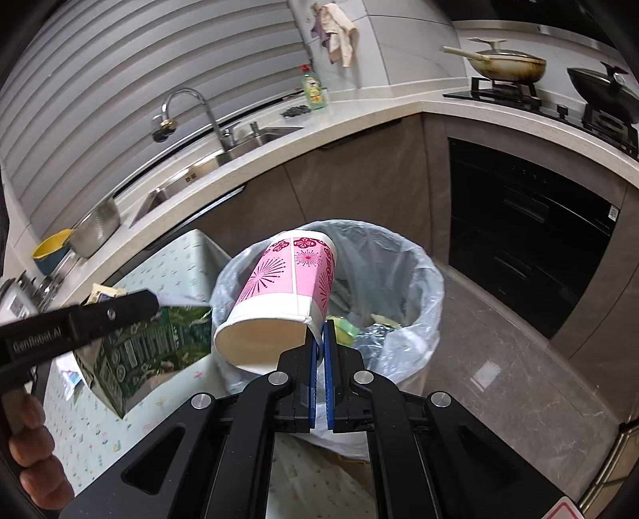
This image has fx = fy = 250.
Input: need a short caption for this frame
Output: A gripper holds a paper cup over a lined trash bin in a kitchen.
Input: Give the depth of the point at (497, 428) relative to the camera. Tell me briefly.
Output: The point at (497, 428) appears at a camera distance of 0.553m.
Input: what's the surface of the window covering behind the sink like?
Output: It's grey with horizontal ridges, like slats.
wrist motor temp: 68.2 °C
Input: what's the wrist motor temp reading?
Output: 68.2 °C
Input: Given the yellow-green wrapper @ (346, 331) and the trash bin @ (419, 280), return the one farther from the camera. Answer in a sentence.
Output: Of the pair the yellow-green wrapper @ (346, 331) and the trash bin @ (419, 280), the one farther out is the yellow-green wrapper.
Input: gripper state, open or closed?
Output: Closed on a paper cup
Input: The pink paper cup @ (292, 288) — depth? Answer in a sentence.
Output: The distance between the lens and the pink paper cup @ (292, 288) is 0.119m.
